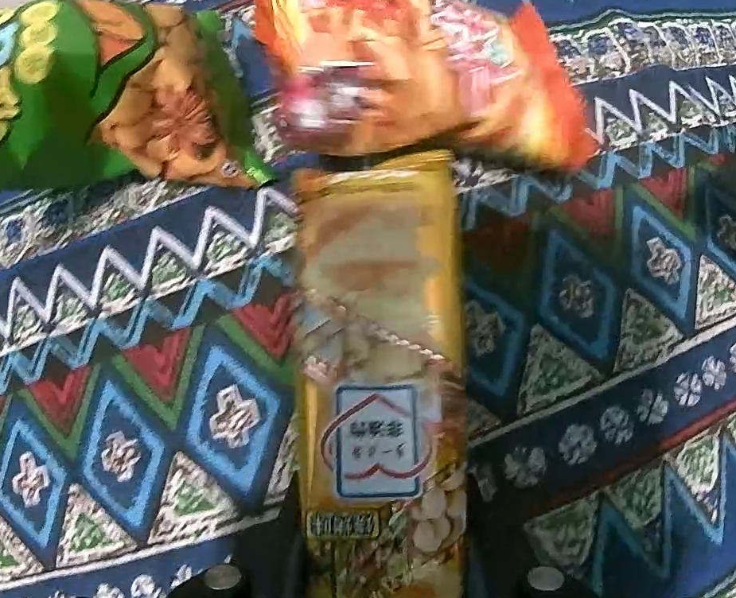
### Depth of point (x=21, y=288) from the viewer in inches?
Approximately 5.5 in.

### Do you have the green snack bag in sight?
Yes.

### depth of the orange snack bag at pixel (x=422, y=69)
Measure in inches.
Approximately 5.0 in.

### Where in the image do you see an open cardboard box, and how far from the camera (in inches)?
Open cardboard box not visible.

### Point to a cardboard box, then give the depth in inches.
Not visible.

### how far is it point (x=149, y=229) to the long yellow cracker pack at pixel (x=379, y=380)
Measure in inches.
Approximately 3.9 in.

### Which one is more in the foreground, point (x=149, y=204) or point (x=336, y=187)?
Point (x=336, y=187).

